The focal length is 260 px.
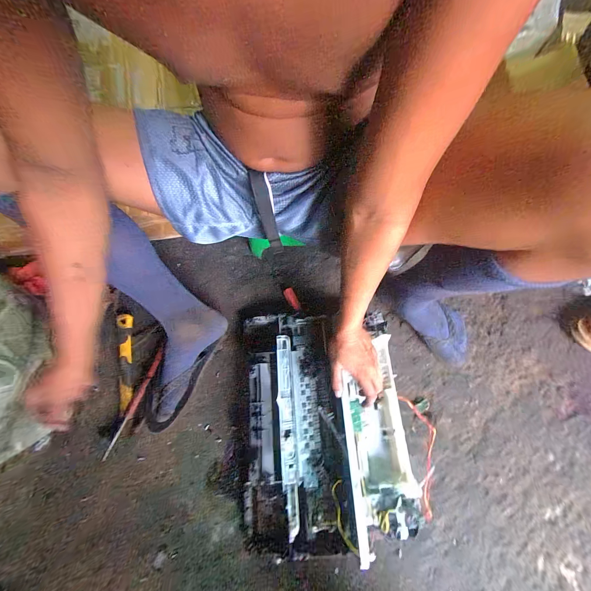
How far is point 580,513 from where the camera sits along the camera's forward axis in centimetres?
48.5

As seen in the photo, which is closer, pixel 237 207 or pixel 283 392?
pixel 237 207

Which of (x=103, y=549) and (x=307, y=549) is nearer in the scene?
(x=307, y=549)

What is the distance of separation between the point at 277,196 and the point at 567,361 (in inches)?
29.12

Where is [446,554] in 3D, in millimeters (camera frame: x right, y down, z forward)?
(282, 484, 476)

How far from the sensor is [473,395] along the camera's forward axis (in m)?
0.568

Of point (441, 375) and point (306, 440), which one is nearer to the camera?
point (306, 440)

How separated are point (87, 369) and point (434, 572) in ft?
2.304

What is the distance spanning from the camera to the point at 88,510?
520 millimetres

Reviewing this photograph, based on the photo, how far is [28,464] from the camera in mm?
554

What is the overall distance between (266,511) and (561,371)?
0.703 metres

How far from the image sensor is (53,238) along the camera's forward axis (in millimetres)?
325

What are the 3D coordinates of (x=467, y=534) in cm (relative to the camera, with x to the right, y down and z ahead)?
(32.6, 45.4, 48.5)

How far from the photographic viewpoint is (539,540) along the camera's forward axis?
47.6 centimetres

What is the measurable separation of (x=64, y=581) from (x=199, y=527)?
0.892 feet

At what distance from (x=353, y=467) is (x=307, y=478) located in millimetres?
103

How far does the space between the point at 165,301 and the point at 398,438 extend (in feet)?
1.731

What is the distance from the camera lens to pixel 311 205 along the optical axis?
0.422m

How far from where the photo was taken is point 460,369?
58.1 cm

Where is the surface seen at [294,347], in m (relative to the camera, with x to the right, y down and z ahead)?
(-0.001, 0.113, 0.557)

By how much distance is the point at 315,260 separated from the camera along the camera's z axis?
0.669 m
